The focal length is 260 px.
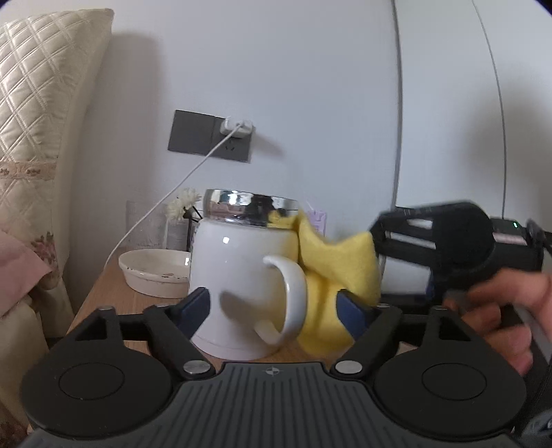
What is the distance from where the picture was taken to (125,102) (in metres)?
0.402

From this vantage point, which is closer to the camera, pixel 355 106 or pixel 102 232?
pixel 102 232

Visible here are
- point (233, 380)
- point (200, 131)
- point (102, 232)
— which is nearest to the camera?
point (233, 380)

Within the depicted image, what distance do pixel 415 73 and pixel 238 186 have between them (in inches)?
25.95

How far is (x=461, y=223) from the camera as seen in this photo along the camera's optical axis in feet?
0.513

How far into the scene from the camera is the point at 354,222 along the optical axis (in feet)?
2.438

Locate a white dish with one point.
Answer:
(155,272)

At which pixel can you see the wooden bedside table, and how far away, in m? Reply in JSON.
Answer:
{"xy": [107, 293], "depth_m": 0.241}

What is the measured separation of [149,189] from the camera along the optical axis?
0.461 metres

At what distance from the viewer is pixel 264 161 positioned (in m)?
0.576

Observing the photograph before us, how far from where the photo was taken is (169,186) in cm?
48.1

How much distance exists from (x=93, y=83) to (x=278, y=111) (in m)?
0.428

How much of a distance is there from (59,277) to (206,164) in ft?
1.195

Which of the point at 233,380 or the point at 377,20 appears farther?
the point at 377,20

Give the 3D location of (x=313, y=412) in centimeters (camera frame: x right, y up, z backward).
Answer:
(0.8, -3.9, -4.5)

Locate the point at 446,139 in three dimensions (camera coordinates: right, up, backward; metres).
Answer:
(0.465, 0.251, -0.559)

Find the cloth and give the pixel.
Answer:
[331, 272]

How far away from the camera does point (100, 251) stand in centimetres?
42.4

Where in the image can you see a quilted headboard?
(38,121)

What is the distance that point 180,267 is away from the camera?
1.204 feet

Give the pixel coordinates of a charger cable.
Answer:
[187, 177]

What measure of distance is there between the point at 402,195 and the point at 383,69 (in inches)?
17.95

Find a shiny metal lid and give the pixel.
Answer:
(248, 207)
